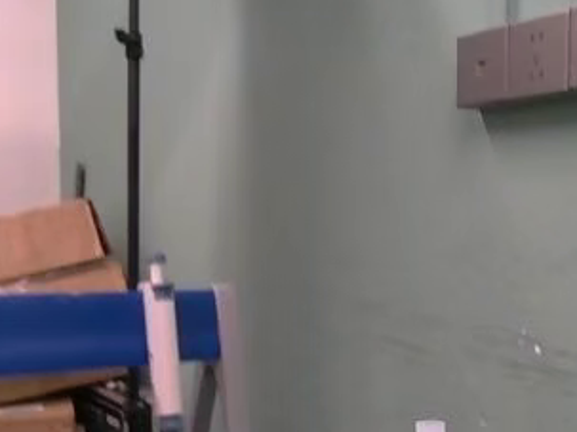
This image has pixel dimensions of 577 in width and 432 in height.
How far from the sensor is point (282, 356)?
53.27 inches

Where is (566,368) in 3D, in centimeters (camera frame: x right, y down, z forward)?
(31.2, 17.1, 80.3)

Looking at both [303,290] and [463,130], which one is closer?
[463,130]

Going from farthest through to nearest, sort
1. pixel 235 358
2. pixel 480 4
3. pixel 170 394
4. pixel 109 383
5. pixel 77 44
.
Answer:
pixel 77 44
pixel 109 383
pixel 480 4
pixel 235 358
pixel 170 394

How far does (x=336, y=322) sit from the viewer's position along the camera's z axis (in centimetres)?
120.5

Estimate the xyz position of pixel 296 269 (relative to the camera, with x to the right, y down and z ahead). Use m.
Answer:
(0.015, 0.094, 1.314)

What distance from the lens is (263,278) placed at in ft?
4.626

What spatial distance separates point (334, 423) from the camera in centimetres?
120.9

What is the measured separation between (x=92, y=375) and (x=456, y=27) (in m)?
1.311

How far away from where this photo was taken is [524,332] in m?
0.858

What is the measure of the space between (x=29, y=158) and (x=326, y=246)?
5.468 ft

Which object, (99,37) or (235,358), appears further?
(99,37)

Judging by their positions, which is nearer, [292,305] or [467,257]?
[467,257]

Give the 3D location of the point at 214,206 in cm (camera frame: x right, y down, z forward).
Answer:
(-15.0, -1.7, 159.7)

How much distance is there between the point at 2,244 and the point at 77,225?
16.8 centimetres

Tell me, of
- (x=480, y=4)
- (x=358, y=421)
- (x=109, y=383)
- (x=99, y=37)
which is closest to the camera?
(x=480, y=4)

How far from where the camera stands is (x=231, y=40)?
152.3 cm

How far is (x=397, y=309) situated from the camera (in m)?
1.071

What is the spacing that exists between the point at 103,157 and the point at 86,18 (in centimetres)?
43.6

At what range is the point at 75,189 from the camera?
2506mm

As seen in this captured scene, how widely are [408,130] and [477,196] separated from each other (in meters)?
0.166

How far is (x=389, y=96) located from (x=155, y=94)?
916 millimetres

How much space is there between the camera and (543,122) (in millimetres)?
841
